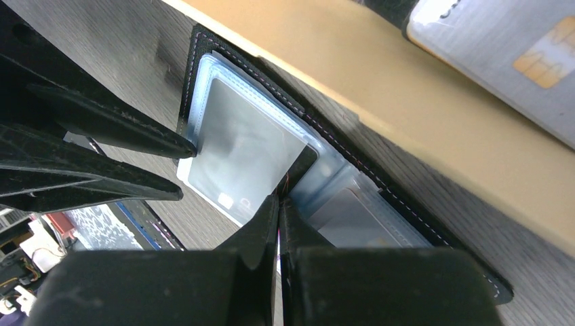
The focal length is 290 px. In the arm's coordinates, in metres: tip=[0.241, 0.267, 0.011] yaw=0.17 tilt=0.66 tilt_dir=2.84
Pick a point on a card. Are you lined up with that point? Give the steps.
Card: at (247, 156)
Where the gripper would land if lowered straight down: (283, 196)
Gap right in the picture ~ -0.014 m
Gap up in the picture ~ 0.025 m
Picture right, in the arm's axes = (cos(yaw), sin(yaw)) = (cos(0.17), sin(0.17)) = (0.986, 0.169)
Picture up, in the arm's axes = (-sin(yaw), cos(yaw)) = (-0.169, 0.986)
Move = gap right * picture right + gap up * picture up = -0.014 * (0.986, 0.169) + 0.025 * (-0.169, 0.986) = (-0.018, 0.022) m
New position = tip + move = (0.241, 0.267) + (-0.018, 0.022) = (0.223, 0.289) m
Distance to move = sqrt((-0.018)**2 + 0.022**2) = 0.028 m
Lined up (within 0.02 m)? 0.028 >= 0.02, so no
